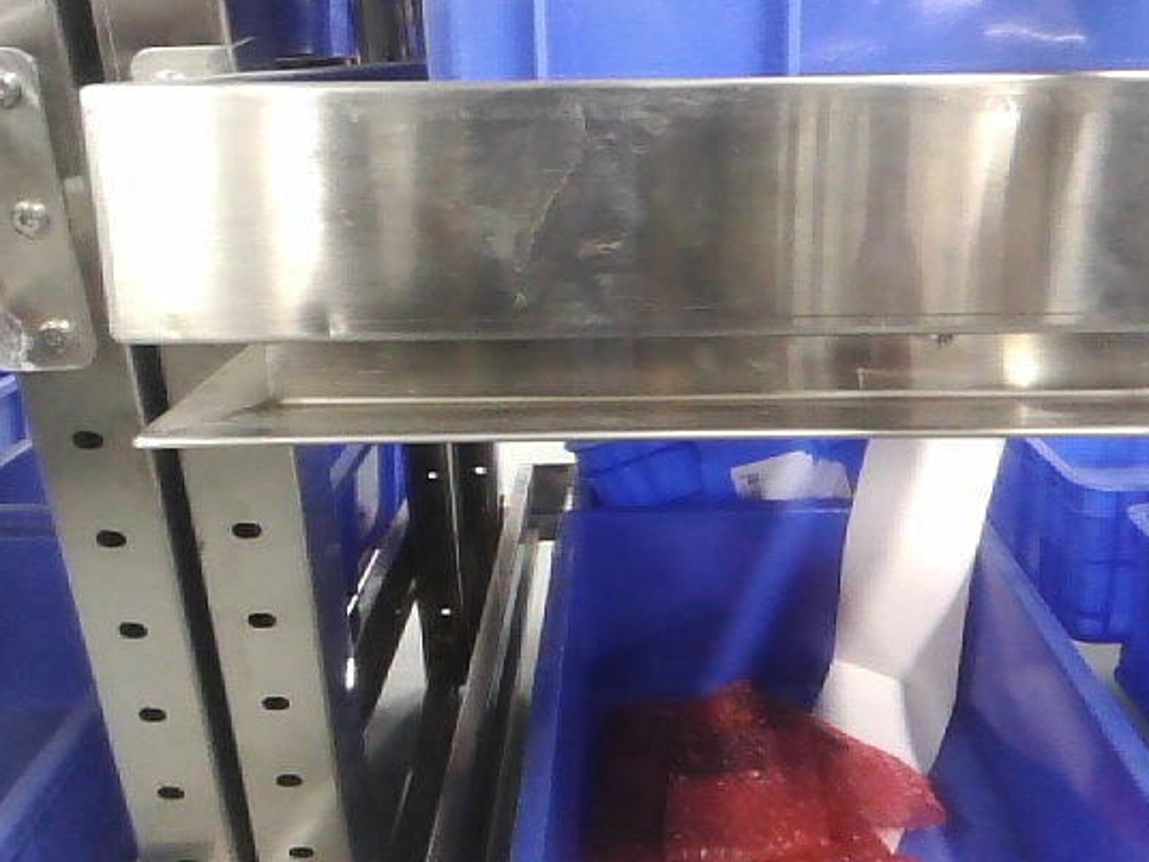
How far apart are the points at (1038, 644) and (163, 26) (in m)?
0.650
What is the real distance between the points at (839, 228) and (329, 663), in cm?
35.0
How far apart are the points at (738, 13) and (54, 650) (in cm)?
90.0
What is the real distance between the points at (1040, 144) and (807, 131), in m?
0.062
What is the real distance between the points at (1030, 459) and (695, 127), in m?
0.927
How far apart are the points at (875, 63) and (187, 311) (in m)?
0.199
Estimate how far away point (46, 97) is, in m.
0.390
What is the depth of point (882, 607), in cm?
88.4
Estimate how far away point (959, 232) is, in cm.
28.3
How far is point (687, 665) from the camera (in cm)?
93.1
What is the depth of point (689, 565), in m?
0.908
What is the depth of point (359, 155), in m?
0.278
